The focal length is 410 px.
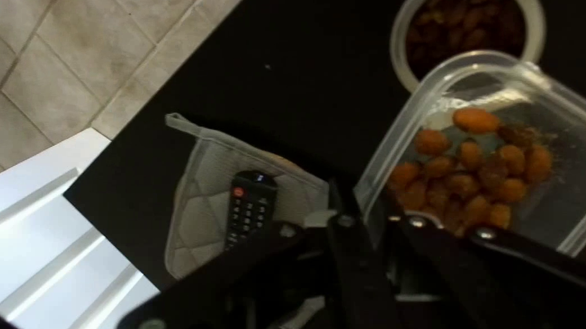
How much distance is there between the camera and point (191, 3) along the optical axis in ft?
3.81

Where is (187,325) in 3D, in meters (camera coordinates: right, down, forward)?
(-0.022, 0.033, 0.085)

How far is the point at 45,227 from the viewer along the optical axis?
113.2cm

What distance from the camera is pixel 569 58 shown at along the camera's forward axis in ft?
0.99

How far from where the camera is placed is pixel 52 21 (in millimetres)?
1328

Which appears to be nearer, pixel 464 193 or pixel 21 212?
pixel 464 193

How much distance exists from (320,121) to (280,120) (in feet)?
0.12

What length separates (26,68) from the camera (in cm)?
144.4

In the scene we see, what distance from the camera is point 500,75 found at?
7.04 inches

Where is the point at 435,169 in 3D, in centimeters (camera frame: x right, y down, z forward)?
(6.4, 0.2, 18.6)

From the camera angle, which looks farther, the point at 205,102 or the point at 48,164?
the point at 48,164

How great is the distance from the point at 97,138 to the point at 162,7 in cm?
53.6

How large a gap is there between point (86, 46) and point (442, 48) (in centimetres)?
133.8

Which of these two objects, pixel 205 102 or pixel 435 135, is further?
pixel 205 102

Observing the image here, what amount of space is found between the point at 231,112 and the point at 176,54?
94.9 centimetres

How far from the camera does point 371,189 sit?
167 millimetres

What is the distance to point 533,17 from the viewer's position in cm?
23.3

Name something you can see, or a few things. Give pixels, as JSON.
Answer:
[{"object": "clear lunch box", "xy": [543, 213]}]
